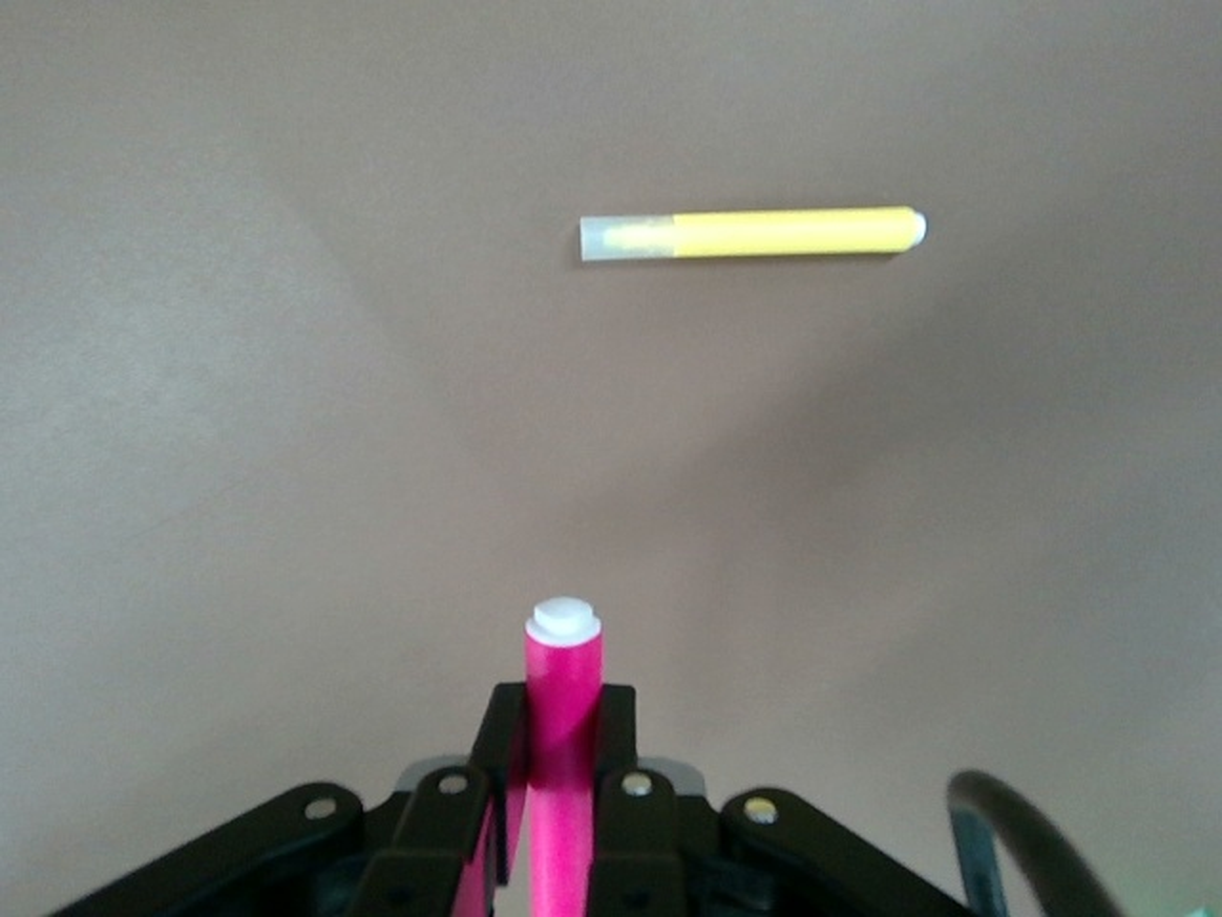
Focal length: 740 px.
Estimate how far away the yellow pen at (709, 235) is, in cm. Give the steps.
Actual size ≈ 13.3 cm
Edge pixels: (581, 238), (925, 230)
Size in the image = sqrt((925 - 581)^2 + (238 - 230)^2) = 344 px
Depth = focal length * actual size / size in the image = 740 * 13.3 / 344 = 28.6 cm
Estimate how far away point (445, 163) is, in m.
0.27
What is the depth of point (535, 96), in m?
0.27
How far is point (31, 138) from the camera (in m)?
0.26
